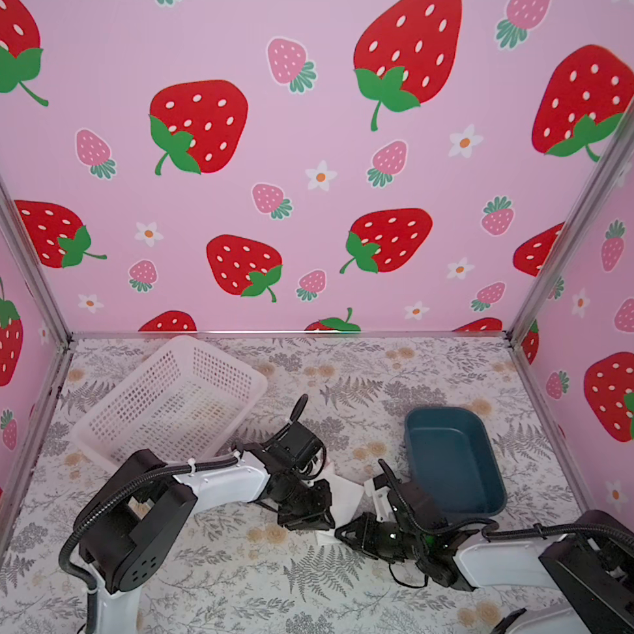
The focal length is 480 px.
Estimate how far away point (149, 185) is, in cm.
96.2
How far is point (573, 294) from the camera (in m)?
1.053
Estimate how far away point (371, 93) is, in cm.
84.3
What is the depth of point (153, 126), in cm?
89.1
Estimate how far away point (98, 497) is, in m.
0.529
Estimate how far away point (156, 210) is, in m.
1.011
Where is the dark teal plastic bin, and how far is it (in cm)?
(451, 452), 101.0 cm
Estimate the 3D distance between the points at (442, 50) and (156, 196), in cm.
57.7
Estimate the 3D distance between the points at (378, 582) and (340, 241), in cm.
71.6
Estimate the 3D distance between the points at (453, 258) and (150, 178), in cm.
70.1
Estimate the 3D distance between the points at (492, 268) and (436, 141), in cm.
36.4
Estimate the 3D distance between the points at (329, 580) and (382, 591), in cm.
9.4
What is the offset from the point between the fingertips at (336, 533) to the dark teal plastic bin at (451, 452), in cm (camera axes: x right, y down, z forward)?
26.0, -13.7, 11.3
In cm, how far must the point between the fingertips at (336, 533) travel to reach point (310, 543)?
5.2
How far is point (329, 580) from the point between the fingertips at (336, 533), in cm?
8.6
